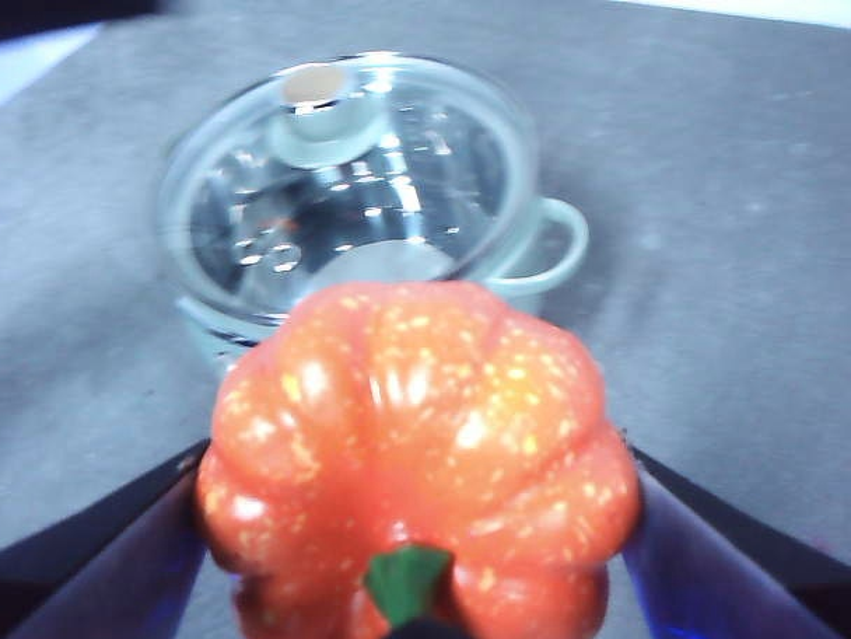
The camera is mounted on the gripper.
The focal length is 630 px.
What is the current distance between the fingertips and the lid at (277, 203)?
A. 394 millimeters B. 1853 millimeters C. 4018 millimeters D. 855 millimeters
A.
